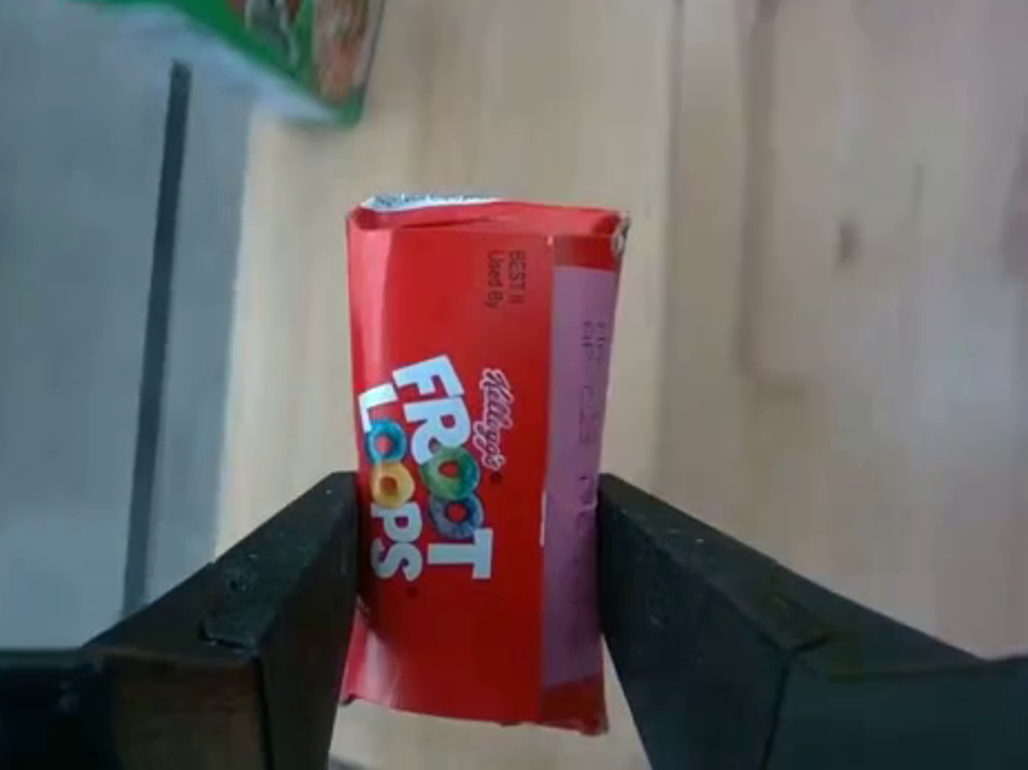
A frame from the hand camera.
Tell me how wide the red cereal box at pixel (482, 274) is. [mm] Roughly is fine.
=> Around 32 mm.
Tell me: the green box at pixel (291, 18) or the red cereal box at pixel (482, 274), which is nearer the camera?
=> The red cereal box.
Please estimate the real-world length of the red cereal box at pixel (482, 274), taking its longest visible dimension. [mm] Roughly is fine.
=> Around 69 mm.
